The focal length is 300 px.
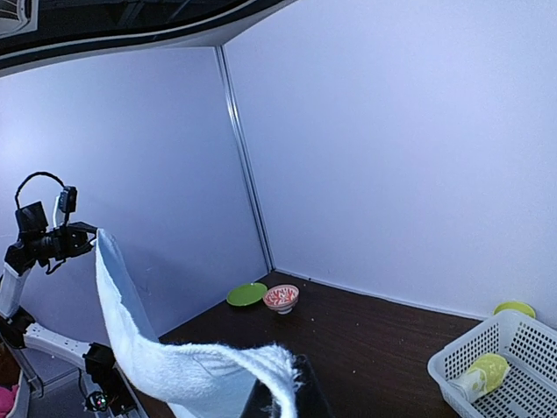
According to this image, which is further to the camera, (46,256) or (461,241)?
(461,241)

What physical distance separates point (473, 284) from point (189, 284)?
90.9 cm

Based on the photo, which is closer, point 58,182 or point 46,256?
point 46,256

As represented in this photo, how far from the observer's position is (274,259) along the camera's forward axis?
1226 millimetres

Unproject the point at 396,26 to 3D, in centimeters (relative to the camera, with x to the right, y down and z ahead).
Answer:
(28.6, -44.6, 59.3)

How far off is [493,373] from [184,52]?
1.29 m

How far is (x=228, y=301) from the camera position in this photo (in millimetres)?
1010

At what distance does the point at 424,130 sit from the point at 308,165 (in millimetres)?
402

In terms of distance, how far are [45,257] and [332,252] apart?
0.84 m

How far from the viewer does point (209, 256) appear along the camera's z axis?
1.07 meters

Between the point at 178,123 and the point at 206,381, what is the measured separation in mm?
969

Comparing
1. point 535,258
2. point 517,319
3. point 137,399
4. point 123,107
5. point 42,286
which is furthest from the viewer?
point 123,107

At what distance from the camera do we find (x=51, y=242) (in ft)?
1.59

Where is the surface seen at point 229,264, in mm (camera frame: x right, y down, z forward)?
(-191, 214, 1134)

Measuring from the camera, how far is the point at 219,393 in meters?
0.13

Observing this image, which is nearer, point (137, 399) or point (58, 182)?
point (137, 399)

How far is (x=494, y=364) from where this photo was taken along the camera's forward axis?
0.41 meters

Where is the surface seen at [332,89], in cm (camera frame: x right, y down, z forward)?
(15.2, -34.0, 79.4)

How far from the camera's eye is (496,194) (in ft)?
1.80

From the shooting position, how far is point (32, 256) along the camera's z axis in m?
0.49

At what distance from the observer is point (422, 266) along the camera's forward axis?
0.74 m

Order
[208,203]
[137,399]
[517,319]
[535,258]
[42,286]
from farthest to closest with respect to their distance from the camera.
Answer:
[208,203] > [42,286] > [137,399] > [535,258] > [517,319]

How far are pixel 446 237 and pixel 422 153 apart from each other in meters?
0.22
